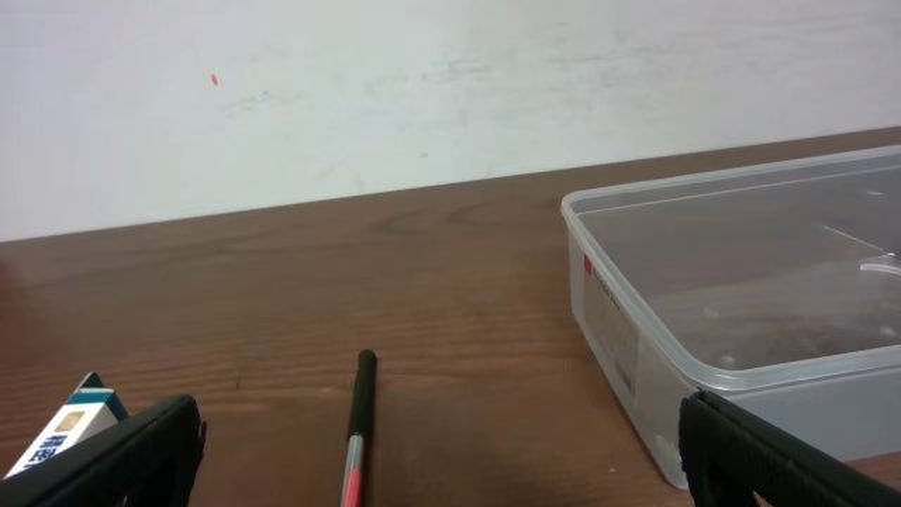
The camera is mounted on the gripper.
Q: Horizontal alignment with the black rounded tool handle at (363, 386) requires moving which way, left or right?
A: left
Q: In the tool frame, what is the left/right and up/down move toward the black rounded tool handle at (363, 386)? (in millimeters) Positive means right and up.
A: (-61, -145)
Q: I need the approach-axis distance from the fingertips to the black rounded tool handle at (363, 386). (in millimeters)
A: 169
